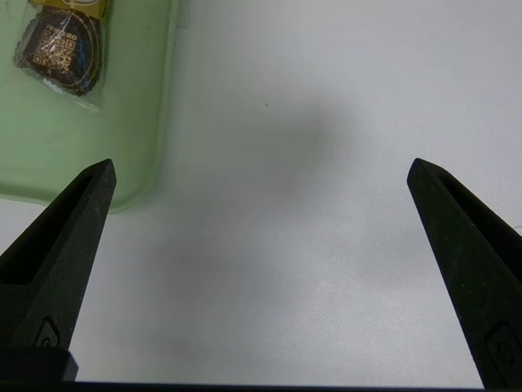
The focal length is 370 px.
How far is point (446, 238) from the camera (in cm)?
9.2
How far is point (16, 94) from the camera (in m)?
0.228
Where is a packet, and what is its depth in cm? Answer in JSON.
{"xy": [60, 47], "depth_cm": 18.9}
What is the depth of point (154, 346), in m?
0.234
